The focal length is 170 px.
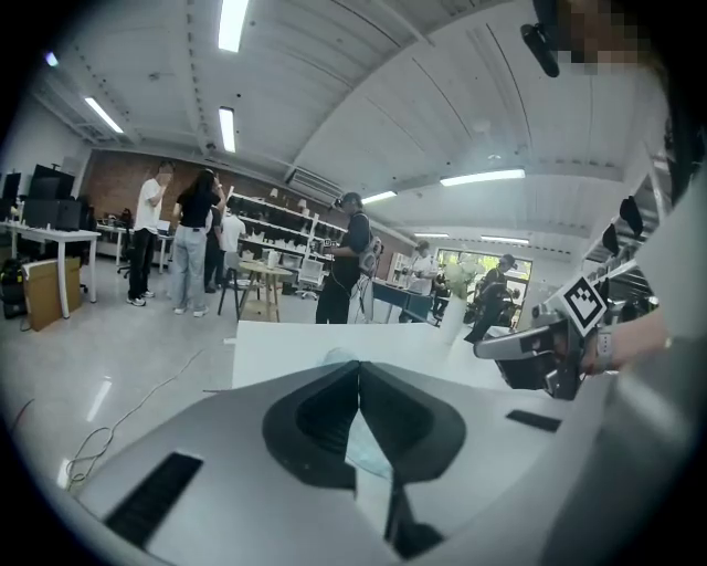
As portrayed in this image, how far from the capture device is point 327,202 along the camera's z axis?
431.9 cm

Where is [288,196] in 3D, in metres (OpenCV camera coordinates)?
(-1.717, -2.158, 3.764)

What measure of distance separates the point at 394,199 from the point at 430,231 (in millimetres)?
1605

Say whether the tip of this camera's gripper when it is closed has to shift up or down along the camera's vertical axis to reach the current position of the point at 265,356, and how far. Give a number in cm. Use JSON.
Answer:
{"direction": "down", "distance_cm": 8.4}

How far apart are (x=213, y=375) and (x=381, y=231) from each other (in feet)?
16.928

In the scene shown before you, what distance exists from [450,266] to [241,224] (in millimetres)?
3437

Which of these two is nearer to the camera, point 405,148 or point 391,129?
point 391,129

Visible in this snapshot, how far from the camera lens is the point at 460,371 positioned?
1.181 ft

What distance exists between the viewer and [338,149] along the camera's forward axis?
96.03 inches

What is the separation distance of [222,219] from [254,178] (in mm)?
1545

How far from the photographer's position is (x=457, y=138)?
1.556 m

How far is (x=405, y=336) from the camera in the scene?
55.2 cm

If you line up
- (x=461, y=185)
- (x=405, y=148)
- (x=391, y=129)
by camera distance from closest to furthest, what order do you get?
(x=391, y=129)
(x=405, y=148)
(x=461, y=185)

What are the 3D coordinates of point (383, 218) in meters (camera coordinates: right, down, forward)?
(0.858, -2.040, 5.126)

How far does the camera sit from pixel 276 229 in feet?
11.178

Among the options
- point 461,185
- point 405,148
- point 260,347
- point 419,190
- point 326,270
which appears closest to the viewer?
point 260,347

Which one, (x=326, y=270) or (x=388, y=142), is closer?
(x=388, y=142)

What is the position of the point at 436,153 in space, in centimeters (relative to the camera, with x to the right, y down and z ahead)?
(117.8, -190.5, 196.7)

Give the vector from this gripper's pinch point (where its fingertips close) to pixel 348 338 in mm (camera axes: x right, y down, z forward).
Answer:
(-31, 103, 333)

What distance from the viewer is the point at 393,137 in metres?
1.911

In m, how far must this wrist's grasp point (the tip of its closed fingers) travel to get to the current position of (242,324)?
0.372

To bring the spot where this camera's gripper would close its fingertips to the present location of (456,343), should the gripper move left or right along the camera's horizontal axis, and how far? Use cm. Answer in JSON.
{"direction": "right", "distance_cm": 38.4}

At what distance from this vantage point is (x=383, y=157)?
2.438 meters

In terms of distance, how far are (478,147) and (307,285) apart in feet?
13.716

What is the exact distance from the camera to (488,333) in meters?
1.812

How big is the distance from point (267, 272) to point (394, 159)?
8.691ft

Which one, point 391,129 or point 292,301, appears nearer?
point 391,129
